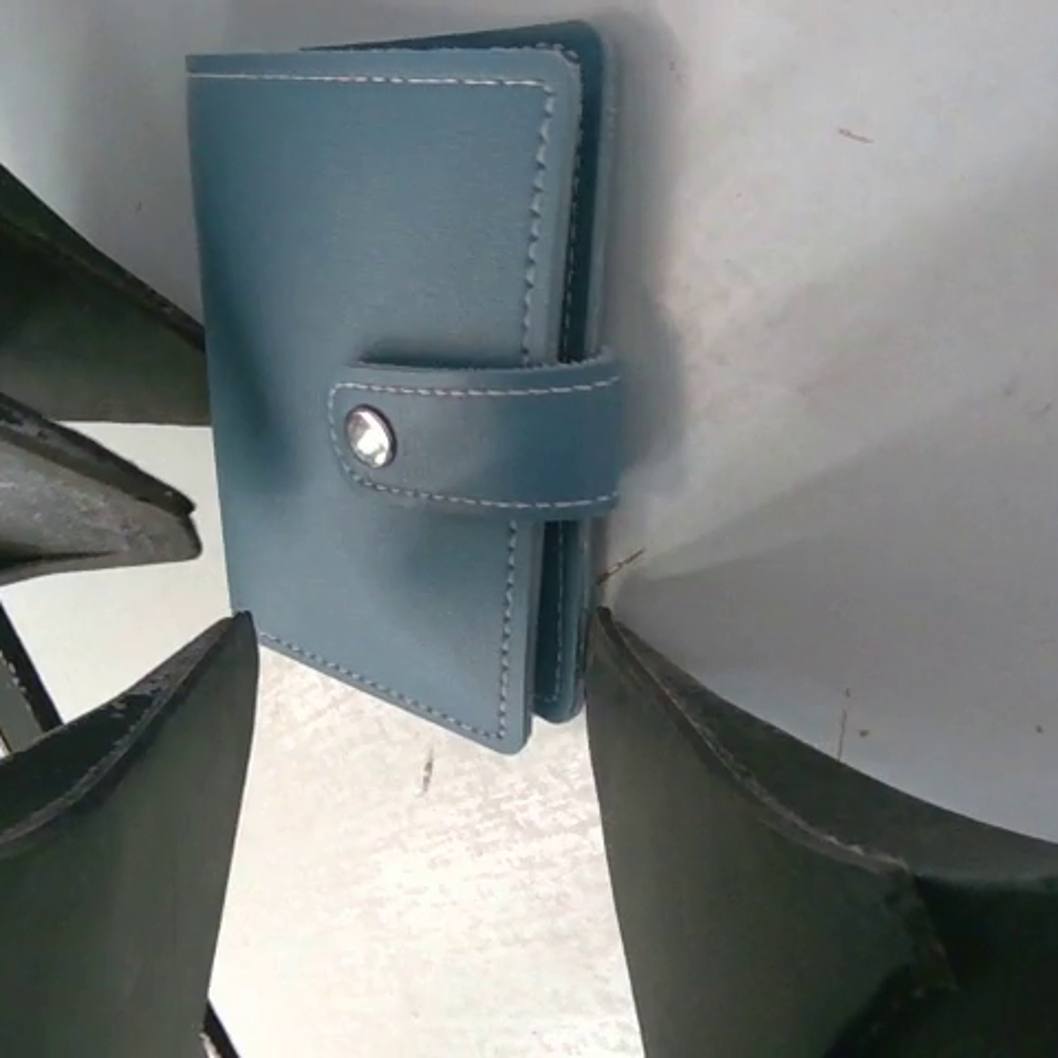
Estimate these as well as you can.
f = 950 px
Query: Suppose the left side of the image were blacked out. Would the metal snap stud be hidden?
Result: yes
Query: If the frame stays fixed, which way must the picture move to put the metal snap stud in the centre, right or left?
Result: right
